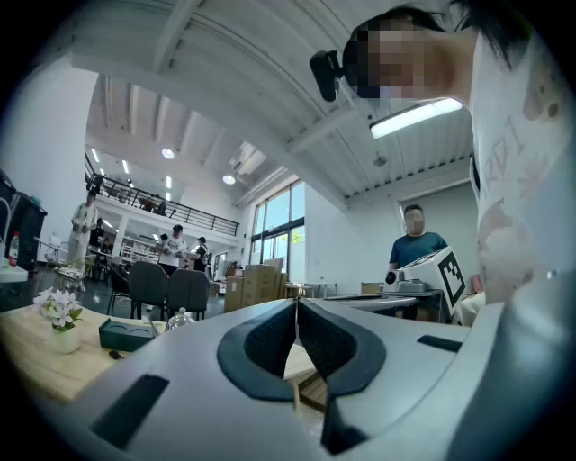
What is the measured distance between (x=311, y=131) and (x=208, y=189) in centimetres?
585.7

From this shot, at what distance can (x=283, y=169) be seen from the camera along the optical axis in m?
4.735

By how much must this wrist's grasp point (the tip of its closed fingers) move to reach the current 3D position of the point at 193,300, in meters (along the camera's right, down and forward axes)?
(-0.963, 0.618, 0.965)

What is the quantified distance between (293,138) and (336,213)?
221.6 centimetres

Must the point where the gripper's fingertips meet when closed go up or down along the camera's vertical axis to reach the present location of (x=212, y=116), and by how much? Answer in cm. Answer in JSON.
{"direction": "up", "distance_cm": 132.8}

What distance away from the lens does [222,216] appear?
19.481ft

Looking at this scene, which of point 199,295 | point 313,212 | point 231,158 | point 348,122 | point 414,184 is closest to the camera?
point 199,295

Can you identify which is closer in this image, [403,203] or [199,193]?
[403,203]

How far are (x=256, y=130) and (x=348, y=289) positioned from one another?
3.335 m

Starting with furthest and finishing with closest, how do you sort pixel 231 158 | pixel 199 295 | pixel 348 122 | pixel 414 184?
1. pixel 231 158
2. pixel 414 184
3. pixel 348 122
4. pixel 199 295

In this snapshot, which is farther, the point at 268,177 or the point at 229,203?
the point at 229,203

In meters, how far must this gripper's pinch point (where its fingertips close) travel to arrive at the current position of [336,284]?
2.903

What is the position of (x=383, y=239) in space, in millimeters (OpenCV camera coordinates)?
(1917, 176, 2528)

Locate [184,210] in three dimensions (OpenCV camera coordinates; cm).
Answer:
(-451.6, -90.1, 484.7)

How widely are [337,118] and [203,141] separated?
207.78 inches

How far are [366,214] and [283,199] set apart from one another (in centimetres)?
350.3

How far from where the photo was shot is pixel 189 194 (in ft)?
16.610

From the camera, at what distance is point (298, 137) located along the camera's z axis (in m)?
1.694

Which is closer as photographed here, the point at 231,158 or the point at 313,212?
the point at 313,212

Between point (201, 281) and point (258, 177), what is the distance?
5.414 meters

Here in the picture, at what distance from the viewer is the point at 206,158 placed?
489.0cm

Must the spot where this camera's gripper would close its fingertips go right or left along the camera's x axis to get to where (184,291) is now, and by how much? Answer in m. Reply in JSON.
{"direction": "left", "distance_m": 1.029}

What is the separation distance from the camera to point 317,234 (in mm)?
3711

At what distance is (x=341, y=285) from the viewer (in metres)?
2.898

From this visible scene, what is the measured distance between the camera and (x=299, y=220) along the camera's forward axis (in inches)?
180.49

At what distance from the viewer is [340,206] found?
3.081 m

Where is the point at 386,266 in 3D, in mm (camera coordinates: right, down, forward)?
(1903, 697, 2378)
